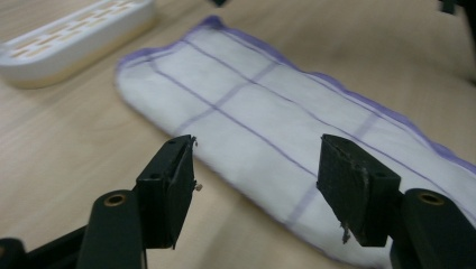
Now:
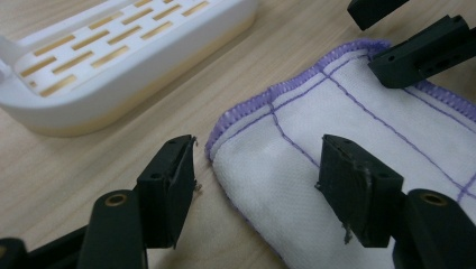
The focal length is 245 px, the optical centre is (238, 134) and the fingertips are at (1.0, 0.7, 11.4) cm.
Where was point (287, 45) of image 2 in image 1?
[175, 33]
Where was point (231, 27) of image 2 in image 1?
[136, 24]
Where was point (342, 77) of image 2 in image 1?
[198, 42]
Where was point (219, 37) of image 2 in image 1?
[129, 29]
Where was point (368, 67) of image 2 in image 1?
[214, 33]
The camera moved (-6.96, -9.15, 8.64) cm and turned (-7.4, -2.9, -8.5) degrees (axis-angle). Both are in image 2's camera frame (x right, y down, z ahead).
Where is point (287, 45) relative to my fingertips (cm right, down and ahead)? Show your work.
Match in image 1: (175, 33)
Lens distortion: small
Corrected for the turn = (175, 33) rotated by (7.4, 2.9, 8.5) degrees = (203, -13)
Disparity in x = 203 - 287 = -84 px
Pixels from centre = 203 - 238 = -35 px
Depth = (focal length * move right - pixels from centre * move ahead) / disparity = (245 * (-6.96) - (-35) * 8.64) / (-84) = (-1705.2 - (-302.4)) / (-84) = -1402.8 / (-84) = 16.7 cm
Right of the camera = (x - centre x) * depth / focal length = (287 - 238) * 16.7 / 245 = 3.3 cm
Down from the camera = (y - centre y) * depth / focal length = (45 - 134) * 16.7 / 245 = -6.1 cm
Offset = (right, down, depth) - fingertips = (3.3, -6.1, 16.7) - (1.0, 0.7, 11.4) = (2.3, -6.8, 5.3) cm
Between the fingers? no
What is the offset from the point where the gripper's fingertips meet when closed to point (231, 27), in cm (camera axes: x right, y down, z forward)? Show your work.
Match in image 1: (136, 24)
Lens distortion: small
Corrected for the turn = (136, 24) rotated by (7.4, 2.9, 8.5) degrees = (164, -28)
Disparity in x = 164 - 231 = -67 px
Pixels from centre = 164 - 238 = -74 px
Depth = (focal length * move right - pixels from centre * move ahead) / disparity = (245 * (-6.96) - (-74) * 8.64) / (-67) = (-1705.2 - (-639.36)) / (-67) = -1065.84 / (-67) = 15.9 cm
Right of the camera = (x - centre x) * depth / focal length = (231 - 238) * 15.9 / 245 = -0.5 cm
Down from the camera = (y - centre y) * depth / focal length = (27 - 134) * 15.9 / 245 = -6.9 cm
Offset = (right, down, depth) - fingertips = (-0.5, -6.9, 15.9) - (1.0, 0.7, 11.4) = (-1.5, -7.6, 4.5) cm
Between the fingers? no
